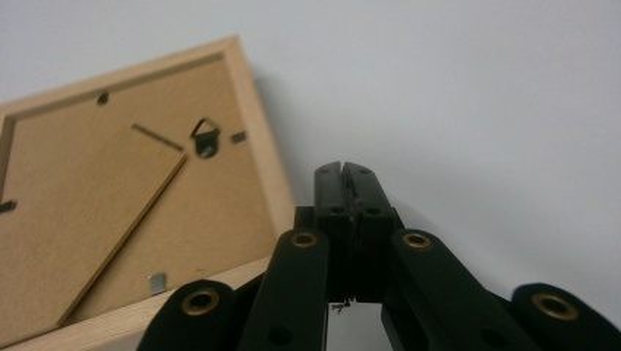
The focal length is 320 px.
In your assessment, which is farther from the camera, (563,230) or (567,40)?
(567,40)

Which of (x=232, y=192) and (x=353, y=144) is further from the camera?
(x=353, y=144)

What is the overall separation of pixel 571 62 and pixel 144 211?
0.220m

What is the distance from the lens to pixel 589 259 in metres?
0.121

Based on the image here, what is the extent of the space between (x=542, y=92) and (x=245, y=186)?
0.155 metres

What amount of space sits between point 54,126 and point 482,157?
7.65 inches

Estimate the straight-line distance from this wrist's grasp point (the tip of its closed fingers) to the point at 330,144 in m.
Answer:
0.048

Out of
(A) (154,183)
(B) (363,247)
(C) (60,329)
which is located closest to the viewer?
(B) (363,247)

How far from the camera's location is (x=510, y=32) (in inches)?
7.17

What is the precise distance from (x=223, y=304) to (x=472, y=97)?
0.159 m

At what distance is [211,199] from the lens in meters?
0.120

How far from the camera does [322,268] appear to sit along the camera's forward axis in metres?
0.059

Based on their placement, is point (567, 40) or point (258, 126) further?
point (567, 40)

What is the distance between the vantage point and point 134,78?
147 mm

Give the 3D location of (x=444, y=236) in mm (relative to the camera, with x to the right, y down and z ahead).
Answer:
(55, 25, 129)

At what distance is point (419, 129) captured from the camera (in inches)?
6.12

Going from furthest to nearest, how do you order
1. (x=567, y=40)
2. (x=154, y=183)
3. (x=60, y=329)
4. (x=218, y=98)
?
(x=567, y=40) → (x=218, y=98) → (x=154, y=183) → (x=60, y=329)

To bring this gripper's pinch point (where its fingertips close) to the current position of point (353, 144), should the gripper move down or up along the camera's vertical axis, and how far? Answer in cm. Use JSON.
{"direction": "up", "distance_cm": 2.2}

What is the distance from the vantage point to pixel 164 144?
13.2 cm

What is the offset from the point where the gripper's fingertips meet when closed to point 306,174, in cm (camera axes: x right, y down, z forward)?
(-1.0, -0.7, 3.6)

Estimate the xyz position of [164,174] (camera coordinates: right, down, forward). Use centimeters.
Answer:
(-5.7, 0.0, 12.4)

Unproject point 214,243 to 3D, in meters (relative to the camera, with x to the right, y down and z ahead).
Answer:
(-0.034, 0.024, 0.112)

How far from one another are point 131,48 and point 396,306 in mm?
219

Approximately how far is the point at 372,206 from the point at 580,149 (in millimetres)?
128

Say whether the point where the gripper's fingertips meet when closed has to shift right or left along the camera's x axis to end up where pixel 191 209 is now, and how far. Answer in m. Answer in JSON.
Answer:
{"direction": "left", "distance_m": 0.053}

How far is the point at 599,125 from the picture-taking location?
14.8 cm

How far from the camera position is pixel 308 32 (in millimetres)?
197
